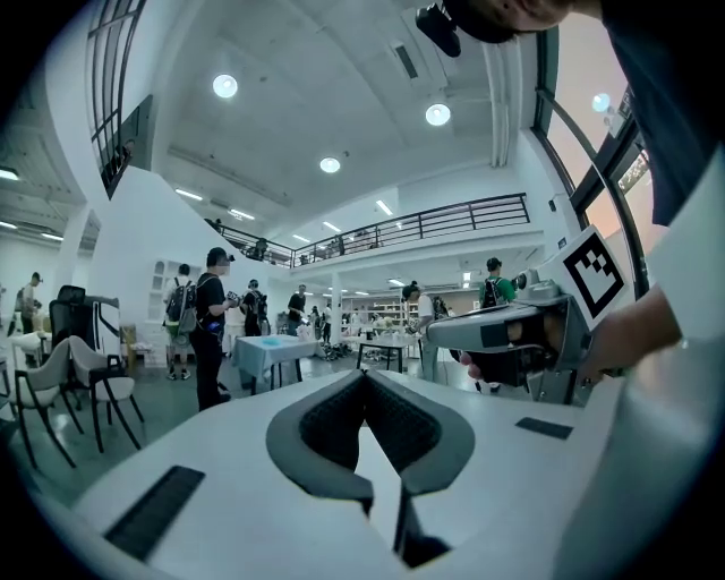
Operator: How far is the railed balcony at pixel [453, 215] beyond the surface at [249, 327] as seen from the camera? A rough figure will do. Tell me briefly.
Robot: Approximately 3 feet.
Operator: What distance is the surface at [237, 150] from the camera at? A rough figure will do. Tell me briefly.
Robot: I'd estimate 13 feet.
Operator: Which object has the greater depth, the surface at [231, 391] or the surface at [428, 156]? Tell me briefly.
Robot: The surface at [428, 156] is further away.
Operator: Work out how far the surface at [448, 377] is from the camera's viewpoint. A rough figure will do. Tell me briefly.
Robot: It's about 9 feet away.
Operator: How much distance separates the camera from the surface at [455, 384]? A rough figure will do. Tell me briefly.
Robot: The camera is 8 feet from the surface at [455, 384].
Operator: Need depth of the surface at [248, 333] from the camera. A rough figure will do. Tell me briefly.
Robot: Somewhere near 10 feet.
